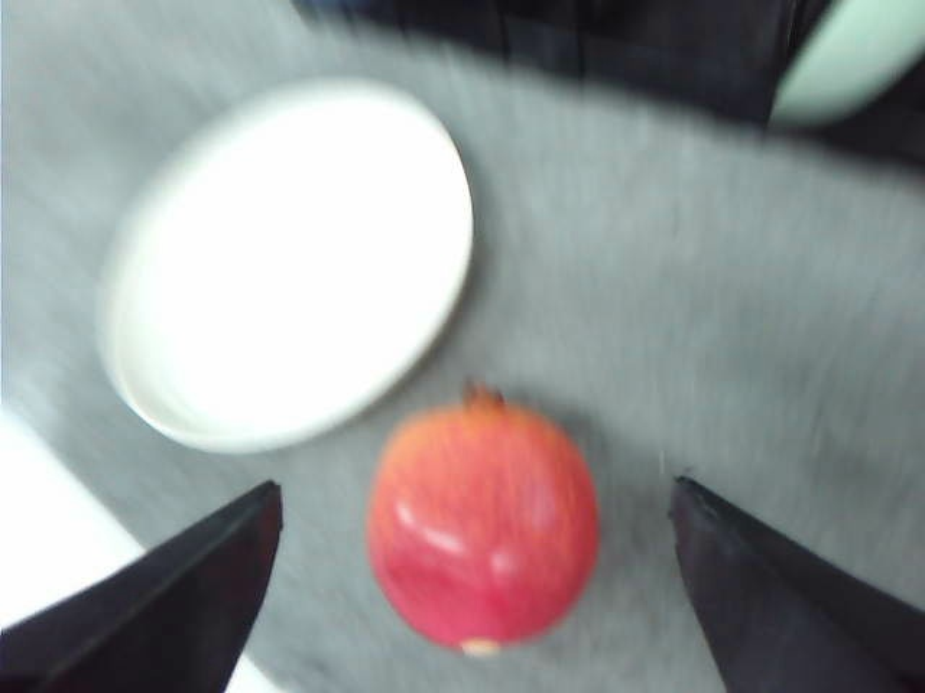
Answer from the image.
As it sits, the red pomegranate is 74 millimeters tall.
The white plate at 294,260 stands 21 millimeters high.
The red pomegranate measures 75 millimeters across.
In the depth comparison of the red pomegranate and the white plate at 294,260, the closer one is the red pomegranate.
